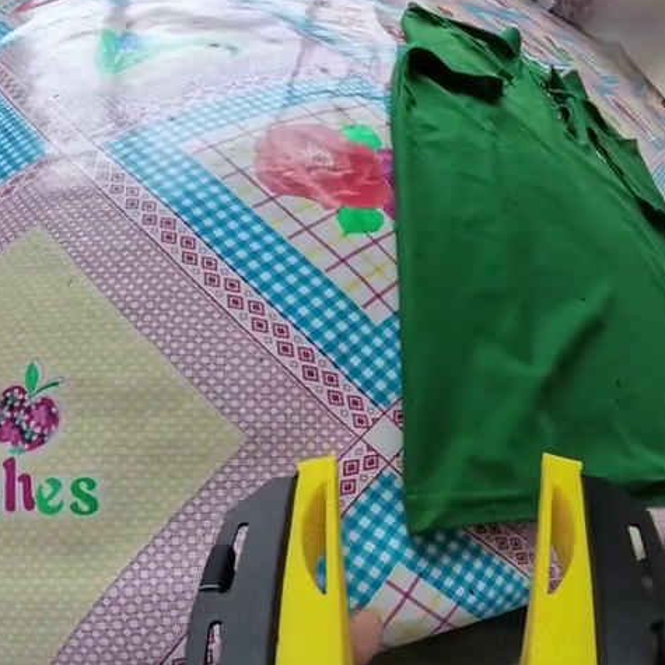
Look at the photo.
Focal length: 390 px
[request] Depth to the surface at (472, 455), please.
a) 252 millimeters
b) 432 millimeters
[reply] a
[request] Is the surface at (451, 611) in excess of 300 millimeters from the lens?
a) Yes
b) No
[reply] b
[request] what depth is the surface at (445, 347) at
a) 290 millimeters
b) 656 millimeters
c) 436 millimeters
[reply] a
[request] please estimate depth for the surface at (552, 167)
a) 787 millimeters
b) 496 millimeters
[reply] b
